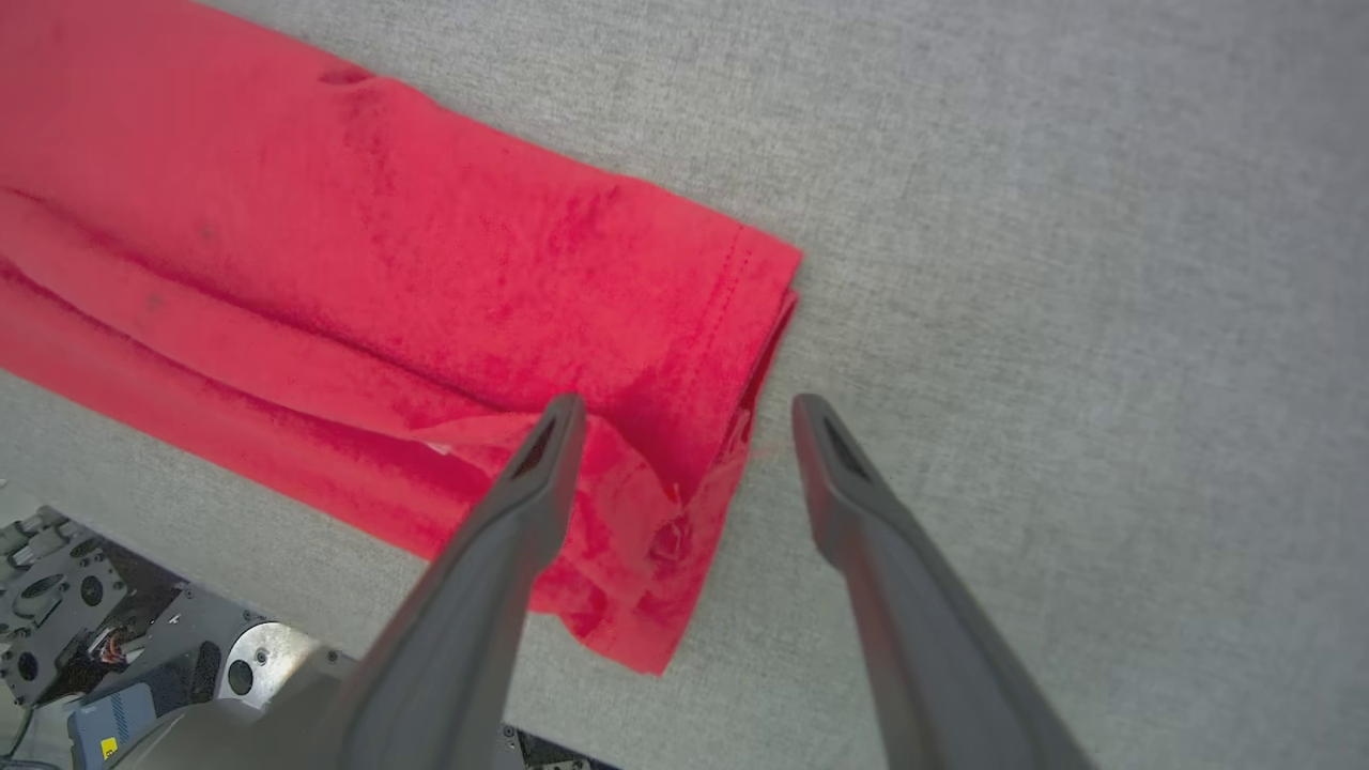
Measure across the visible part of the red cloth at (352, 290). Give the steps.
Actual size ≈ 12.5 cm
Edges: (269, 487), (433, 102)
Apparent size = √((433 − 269)² + (487 − 102)²) = 418 px
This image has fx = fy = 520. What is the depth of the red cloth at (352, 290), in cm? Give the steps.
Depth = focal length × actual size / apparent size = 520 × 12.5 / 418 = 15.6 cm
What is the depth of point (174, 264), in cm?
15.6
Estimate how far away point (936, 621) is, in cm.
6.3
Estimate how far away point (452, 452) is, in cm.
14.5
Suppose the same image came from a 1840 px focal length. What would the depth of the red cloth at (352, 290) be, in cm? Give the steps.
Depth = focal length × actual size / apparent size = 1840 × 12.5 / 418 = 55.0 cm
